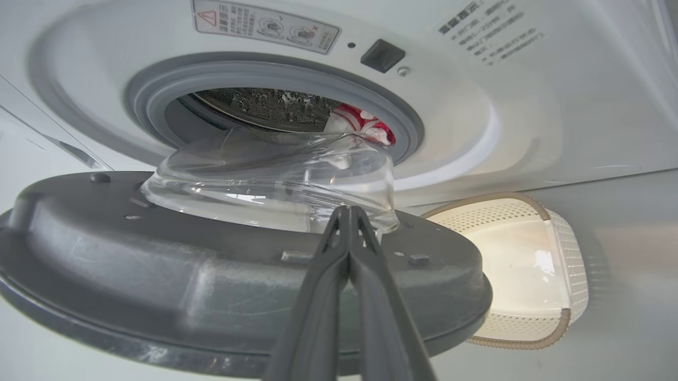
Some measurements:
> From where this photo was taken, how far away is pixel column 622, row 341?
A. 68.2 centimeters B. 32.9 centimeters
B
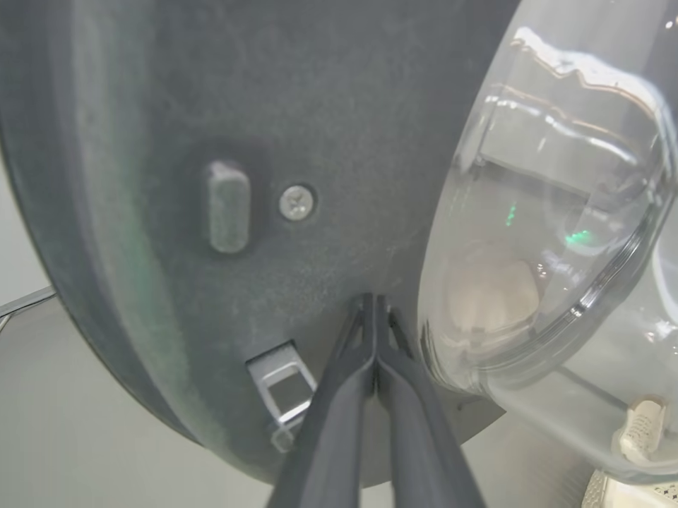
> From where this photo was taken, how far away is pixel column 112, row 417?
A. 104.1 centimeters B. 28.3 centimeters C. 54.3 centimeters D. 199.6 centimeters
C
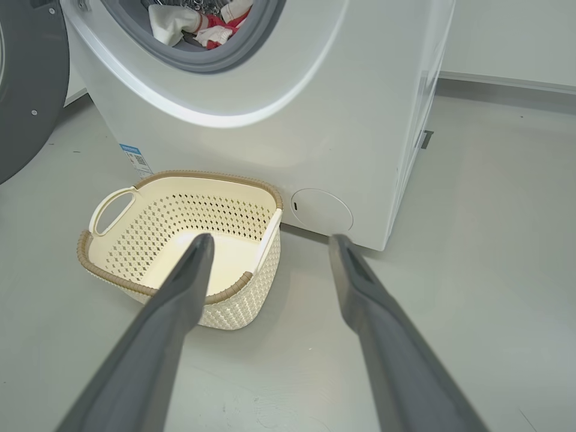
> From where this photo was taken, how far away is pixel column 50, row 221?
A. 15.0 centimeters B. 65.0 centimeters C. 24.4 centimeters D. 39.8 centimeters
B
